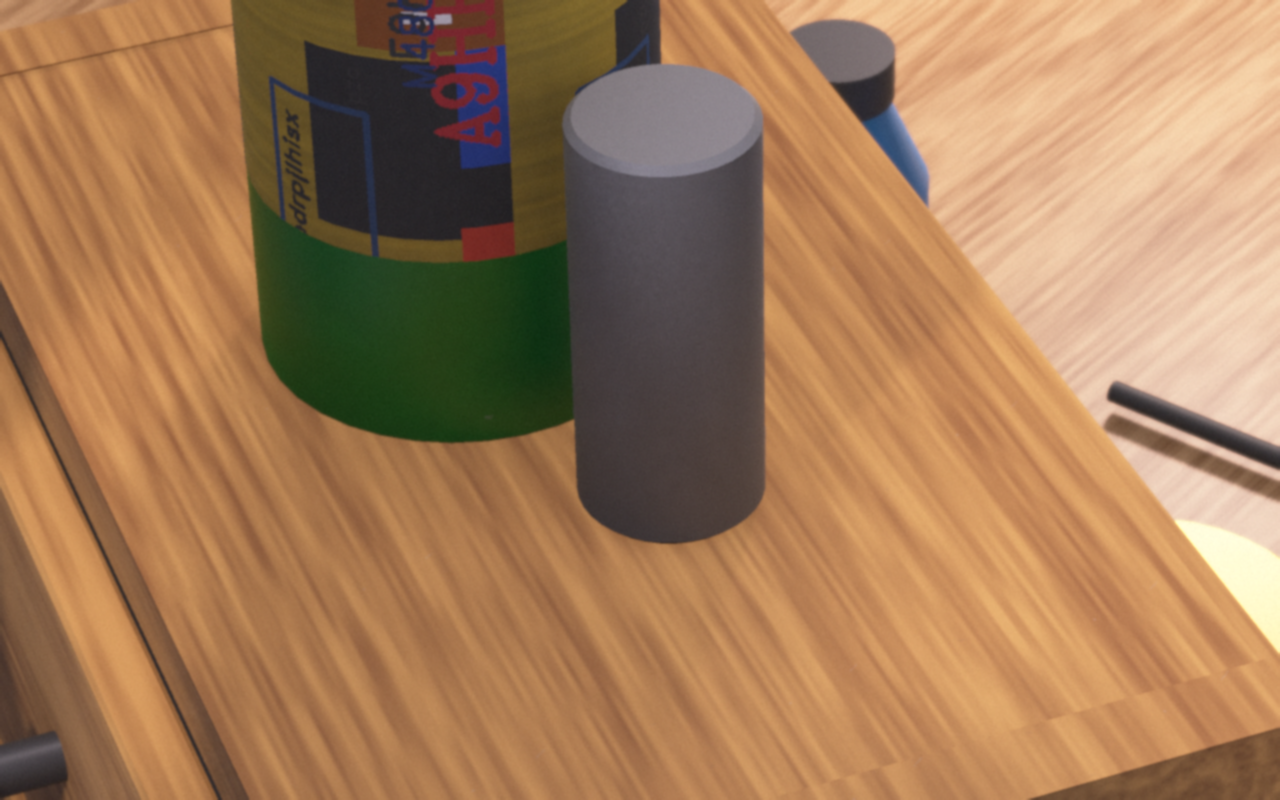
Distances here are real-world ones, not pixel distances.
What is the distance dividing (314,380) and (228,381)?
0.021 metres

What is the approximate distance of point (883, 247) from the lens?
33.49 inches

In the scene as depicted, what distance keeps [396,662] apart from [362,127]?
9.2cm

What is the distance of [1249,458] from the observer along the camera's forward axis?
119.8 cm

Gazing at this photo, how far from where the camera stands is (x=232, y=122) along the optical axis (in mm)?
891

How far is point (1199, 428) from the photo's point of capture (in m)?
1.204

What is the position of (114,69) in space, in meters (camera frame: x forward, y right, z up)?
(0.907, -0.107, 0.067)

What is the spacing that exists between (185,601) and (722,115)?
0.415 feet

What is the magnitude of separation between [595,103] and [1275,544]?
1.547 feet

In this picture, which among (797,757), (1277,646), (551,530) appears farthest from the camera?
(1277,646)

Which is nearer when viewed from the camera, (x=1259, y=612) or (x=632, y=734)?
(x=632, y=734)

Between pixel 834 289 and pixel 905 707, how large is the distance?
121 mm

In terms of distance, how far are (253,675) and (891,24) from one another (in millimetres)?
668

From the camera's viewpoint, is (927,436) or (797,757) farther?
(927,436)

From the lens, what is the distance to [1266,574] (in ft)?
3.122

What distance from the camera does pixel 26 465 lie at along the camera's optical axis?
2.731ft

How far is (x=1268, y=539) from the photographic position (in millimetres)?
1178

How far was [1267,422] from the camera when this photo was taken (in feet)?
3.997

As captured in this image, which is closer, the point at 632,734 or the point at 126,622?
the point at 632,734

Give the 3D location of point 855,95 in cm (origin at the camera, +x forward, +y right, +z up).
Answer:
(112.6, 5.4, 7.7)

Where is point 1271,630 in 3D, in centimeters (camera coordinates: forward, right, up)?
(93.7, 13.3, -4.8)

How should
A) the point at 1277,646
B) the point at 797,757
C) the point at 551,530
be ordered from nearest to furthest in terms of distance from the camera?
the point at 797,757 → the point at 551,530 → the point at 1277,646

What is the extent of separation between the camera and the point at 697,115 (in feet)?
2.440
